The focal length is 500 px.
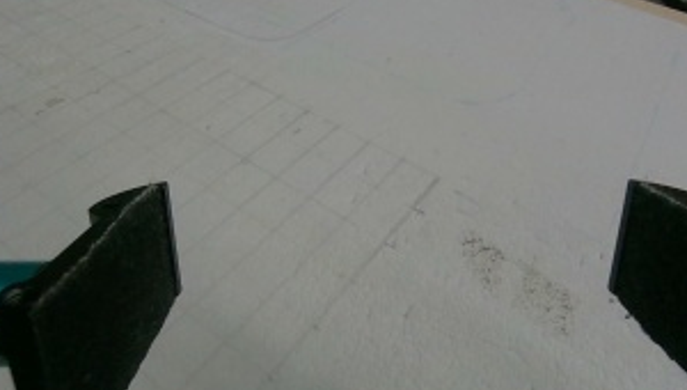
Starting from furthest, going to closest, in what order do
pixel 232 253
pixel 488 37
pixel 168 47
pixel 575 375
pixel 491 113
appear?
pixel 488 37 → pixel 168 47 → pixel 491 113 → pixel 232 253 → pixel 575 375

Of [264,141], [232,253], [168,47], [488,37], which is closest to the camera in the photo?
[232,253]

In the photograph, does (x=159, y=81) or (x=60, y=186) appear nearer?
(x=60, y=186)

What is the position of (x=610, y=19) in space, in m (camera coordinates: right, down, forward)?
(0.193, -0.127, 0.357)

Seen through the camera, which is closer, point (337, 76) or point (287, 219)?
point (287, 219)

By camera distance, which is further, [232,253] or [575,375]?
[232,253]

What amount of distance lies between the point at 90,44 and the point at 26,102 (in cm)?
5.9

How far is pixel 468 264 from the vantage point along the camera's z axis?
0.661 feet

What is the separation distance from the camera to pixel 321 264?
0.645ft

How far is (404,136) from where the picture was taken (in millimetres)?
253

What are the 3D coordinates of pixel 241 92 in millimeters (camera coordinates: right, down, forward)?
(-55, -55, 269)

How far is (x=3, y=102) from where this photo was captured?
0.251 metres

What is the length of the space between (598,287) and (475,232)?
0.170 ft

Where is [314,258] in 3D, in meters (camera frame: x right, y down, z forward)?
(-0.011, 0.025, 0.199)

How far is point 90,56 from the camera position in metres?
0.285

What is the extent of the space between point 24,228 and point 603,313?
0.754 feet

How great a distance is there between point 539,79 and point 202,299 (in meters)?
0.231

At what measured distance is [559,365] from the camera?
17.4cm

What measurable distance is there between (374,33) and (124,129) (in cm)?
16.6

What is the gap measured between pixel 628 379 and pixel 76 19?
0.349 m

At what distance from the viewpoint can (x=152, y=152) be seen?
0.233 m

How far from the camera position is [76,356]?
0.063 meters

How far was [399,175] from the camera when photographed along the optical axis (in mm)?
234
